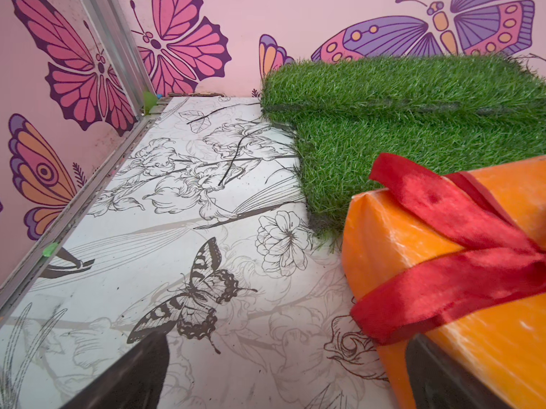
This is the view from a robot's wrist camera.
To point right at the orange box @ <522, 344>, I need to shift 8.7 cm to the right and 0.5 cm up.
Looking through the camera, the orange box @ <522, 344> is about 9.0 cm away.
